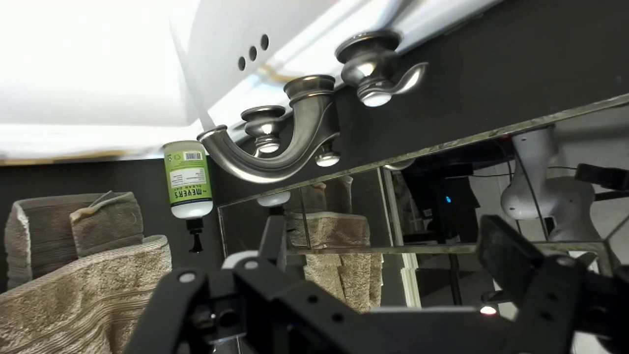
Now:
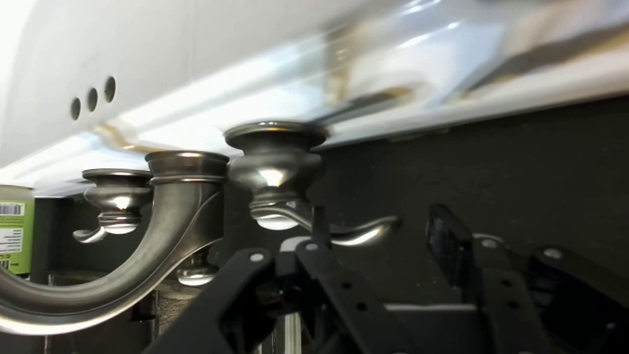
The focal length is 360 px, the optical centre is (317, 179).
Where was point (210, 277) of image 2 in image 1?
[336, 158]
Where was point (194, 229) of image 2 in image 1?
[322, 124]
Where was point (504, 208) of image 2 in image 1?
[526, 54]
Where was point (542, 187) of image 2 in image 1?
[549, 31]
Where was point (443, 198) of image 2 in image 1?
[485, 62]
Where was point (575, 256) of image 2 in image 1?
on the gripper
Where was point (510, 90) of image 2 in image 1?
out of view
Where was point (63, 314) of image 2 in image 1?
[262, 175]
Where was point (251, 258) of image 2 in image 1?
on the gripper
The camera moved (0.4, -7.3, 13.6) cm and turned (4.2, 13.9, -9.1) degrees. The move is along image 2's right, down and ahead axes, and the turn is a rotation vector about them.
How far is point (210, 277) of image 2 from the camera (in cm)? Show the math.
Same point in image 1: (336, 158)
Lens distortion: small
With the camera's turn undone = (336, 158) rotated by (-4.2, -13.9, 9.1) degrees = (249, 181)
Shift in y = 181 - 277 = -96 px
Pixels from centre = 181 - 179 = 2 px
Depth = (focal length × move down - pixels from centre × move ahead) / shift = (360 × (-7.3) - 2 × 13.6) / (-96) = (-2628 - 27.2) / (-96) = -2655.2 / (-96) = 27.7 cm
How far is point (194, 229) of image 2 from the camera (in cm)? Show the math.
Same point in image 1: (322, 124)
Lens distortion: small
With the camera's turn undone = (322, 124) rotated by (-4.2, -13.9, 9.1) degrees = (241, 144)
Shift in y = 144 - 229 = -85 px
Pixels from centre = 144 - 179 = -35 px
Depth = (focal length × move down - pixels from centre × move ahead) / shift = (360 × (-7.3) - (-35) × 13.6) / (-85) = (-2628 - (-476)) / (-85) = -2152 / (-85) = 25.3 cm
